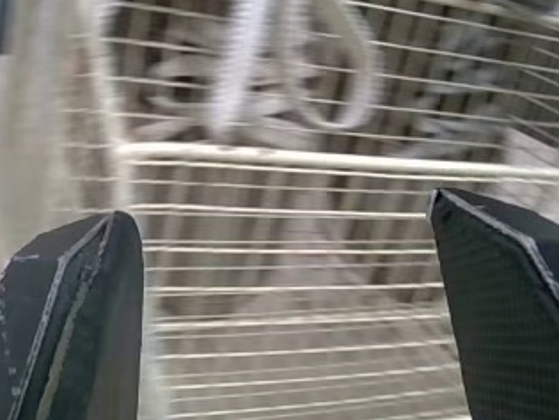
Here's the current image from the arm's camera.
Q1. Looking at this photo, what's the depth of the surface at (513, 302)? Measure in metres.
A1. 0.077 m

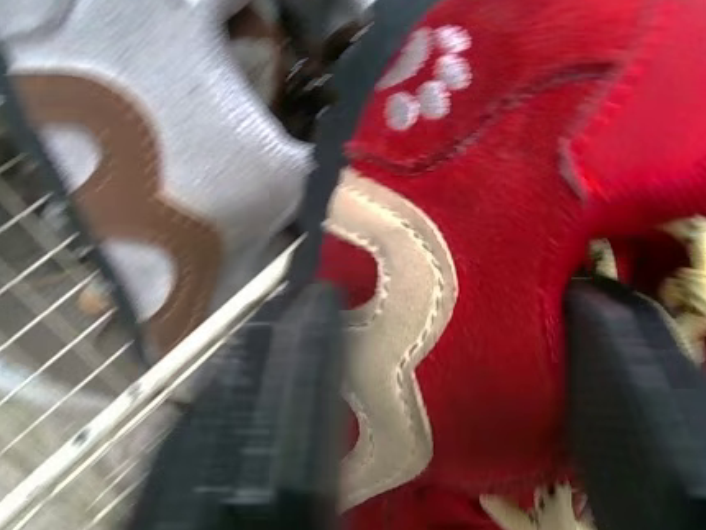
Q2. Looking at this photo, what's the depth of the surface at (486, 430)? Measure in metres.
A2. 0.092 m

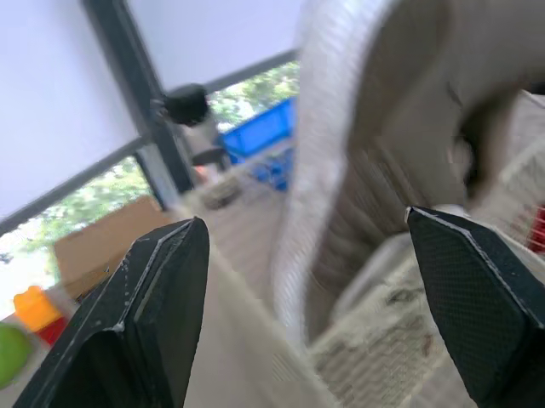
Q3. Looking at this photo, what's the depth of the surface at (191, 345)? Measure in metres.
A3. 0.076 m

